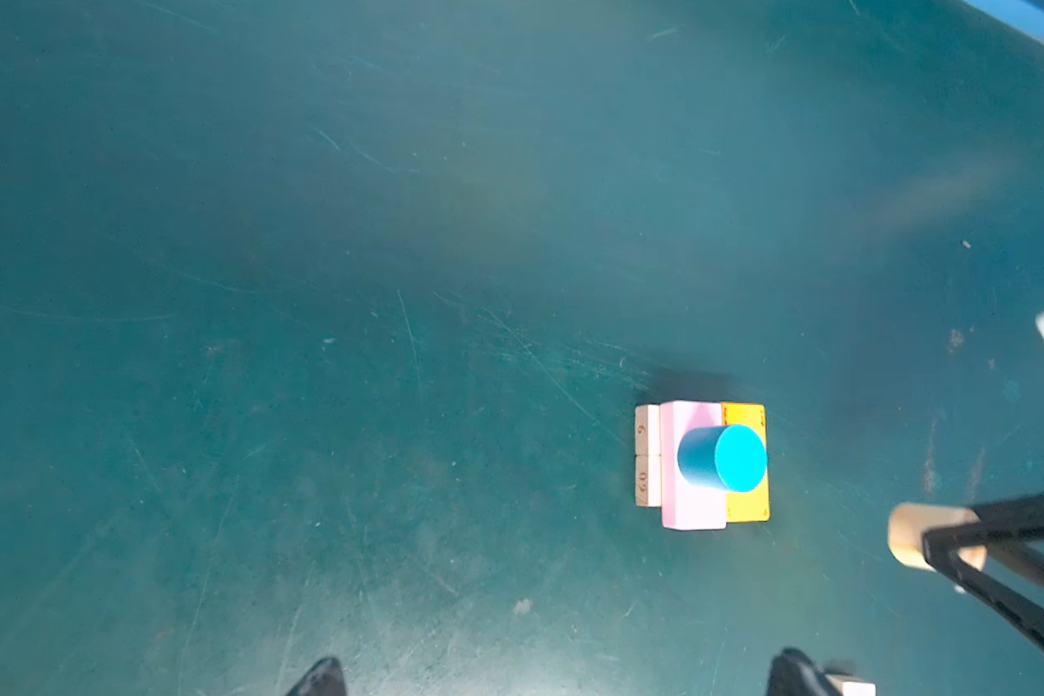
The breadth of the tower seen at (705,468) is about 6.6 centimetres.
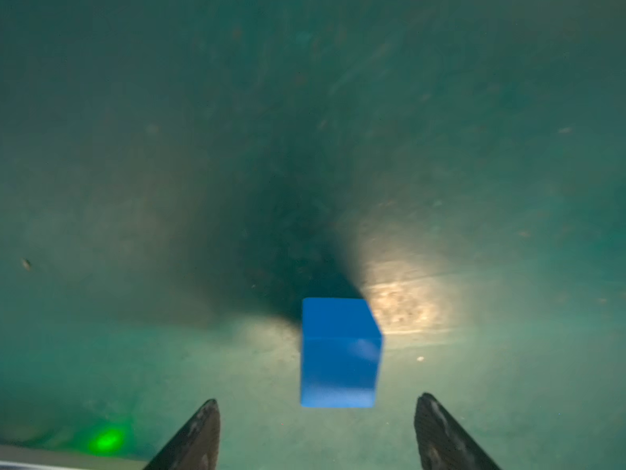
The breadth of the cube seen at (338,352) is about 2.9 centimetres.
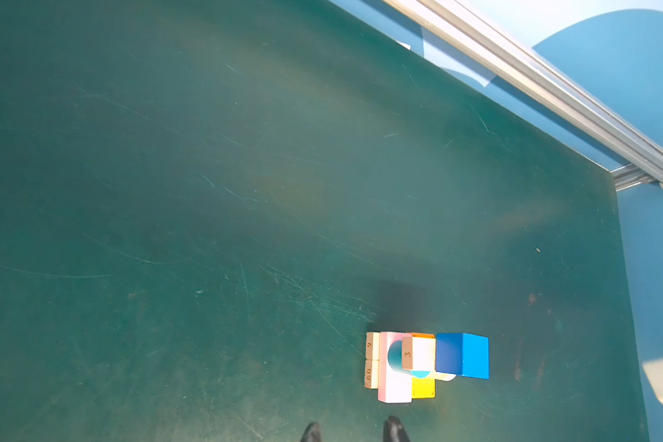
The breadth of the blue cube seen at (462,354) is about 4.1 centimetres.
